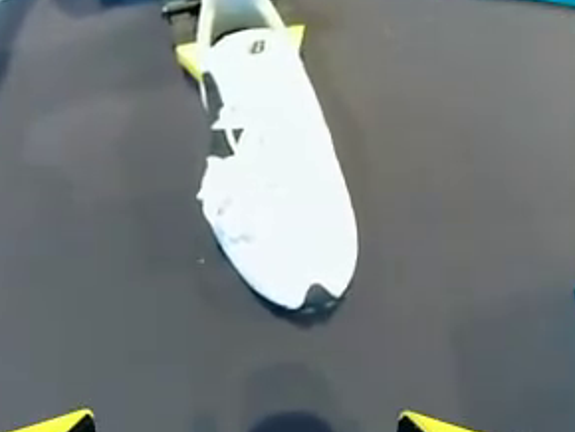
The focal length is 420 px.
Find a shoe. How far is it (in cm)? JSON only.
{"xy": [274, 197], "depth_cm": 27.5}
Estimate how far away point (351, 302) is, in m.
0.318
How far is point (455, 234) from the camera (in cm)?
32.5
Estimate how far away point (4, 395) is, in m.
0.322
